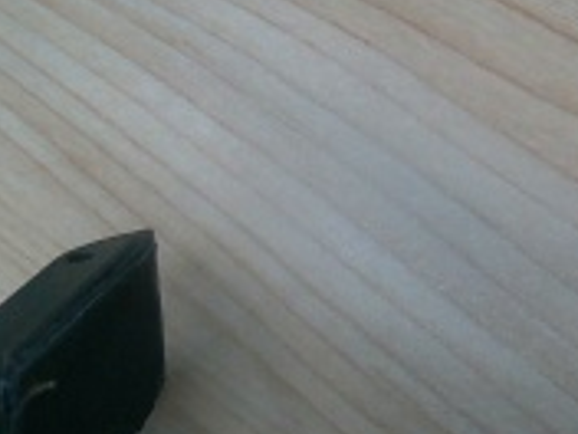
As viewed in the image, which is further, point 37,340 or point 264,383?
point 264,383

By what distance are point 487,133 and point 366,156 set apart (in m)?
0.021

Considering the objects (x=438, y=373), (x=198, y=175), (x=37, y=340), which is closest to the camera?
(x=37, y=340)

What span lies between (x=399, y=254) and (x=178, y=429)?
0.041m

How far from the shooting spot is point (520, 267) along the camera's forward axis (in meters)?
0.107

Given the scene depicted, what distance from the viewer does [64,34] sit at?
5.50 inches

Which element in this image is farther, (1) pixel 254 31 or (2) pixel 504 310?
(1) pixel 254 31

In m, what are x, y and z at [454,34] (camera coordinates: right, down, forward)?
(0.031, -0.034, 0.130)

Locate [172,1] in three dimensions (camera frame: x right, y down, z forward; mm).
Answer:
(-22, -41, 141)

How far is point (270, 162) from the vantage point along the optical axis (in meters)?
0.121

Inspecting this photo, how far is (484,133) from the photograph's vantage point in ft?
0.391

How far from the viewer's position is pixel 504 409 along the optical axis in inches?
3.82

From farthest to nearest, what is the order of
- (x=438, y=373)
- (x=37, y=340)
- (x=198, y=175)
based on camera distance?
(x=198, y=175) > (x=438, y=373) > (x=37, y=340)

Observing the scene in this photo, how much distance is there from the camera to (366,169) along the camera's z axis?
119 mm

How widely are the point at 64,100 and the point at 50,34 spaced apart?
1.6 cm

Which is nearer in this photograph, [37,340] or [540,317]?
[37,340]

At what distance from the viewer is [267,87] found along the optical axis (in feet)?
0.422

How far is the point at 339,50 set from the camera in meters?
0.131

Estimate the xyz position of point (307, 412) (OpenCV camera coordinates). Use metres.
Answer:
(0.003, 0.028, 0.100)

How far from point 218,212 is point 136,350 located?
0.035m

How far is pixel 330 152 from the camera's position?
4.76 inches

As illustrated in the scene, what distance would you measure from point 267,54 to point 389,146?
0.097ft
